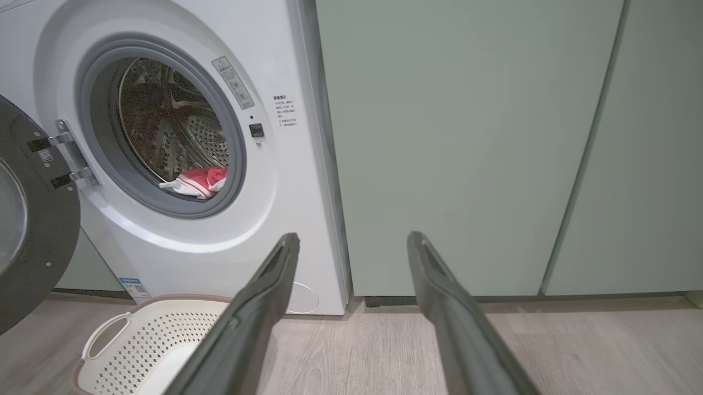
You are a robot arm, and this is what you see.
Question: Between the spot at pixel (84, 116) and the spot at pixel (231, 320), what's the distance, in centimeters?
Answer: 69.1 centimeters

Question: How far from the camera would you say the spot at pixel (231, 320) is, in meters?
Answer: 0.069 meters

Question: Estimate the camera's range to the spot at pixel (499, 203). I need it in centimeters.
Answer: 49.9 centimeters

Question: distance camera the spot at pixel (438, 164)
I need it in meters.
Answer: 0.471 meters

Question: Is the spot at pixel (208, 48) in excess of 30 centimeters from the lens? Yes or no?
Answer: Yes

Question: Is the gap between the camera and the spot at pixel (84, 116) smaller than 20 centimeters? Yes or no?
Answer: No

